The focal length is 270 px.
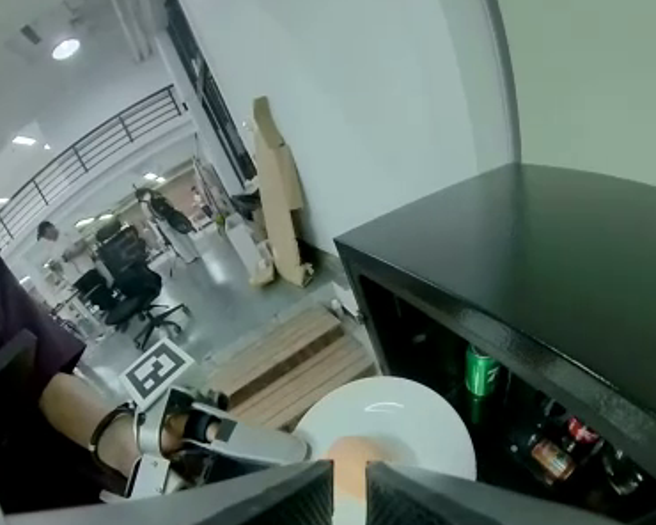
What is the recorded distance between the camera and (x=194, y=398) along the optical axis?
19.4 cm

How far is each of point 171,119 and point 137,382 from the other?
22.451 ft

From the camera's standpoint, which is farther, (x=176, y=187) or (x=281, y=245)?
(x=176, y=187)

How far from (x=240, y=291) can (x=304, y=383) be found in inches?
50.04

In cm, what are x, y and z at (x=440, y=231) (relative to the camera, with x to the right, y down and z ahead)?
(10.2, -3.1, 23.8)

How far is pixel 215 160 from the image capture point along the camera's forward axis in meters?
5.295

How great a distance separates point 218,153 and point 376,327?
233.31 inches

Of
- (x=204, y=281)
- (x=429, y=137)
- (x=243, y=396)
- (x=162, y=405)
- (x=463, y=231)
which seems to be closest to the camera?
(x=162, y=405)

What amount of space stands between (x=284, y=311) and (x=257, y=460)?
5.261ft

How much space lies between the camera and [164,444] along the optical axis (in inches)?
6.29

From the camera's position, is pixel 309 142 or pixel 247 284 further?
pixel 247 284

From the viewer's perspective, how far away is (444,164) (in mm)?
710

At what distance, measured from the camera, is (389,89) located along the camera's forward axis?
0.751 metres

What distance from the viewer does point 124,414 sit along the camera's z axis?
20.4 centimetres

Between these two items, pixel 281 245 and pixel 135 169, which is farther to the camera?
pixel 135 169

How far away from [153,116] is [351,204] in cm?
625.2

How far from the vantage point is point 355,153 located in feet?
3.574

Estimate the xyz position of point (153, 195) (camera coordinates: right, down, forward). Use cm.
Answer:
(-248.9, -104.5, 361.4)

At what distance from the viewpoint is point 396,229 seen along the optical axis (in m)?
0.271

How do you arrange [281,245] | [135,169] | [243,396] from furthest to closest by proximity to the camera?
[135,169] → [281,245] → [243,396]

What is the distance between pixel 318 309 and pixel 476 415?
51.57 inches

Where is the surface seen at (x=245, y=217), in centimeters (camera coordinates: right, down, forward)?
(-91.3, -51.9, 300.7)

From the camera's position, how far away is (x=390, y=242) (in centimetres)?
25.1
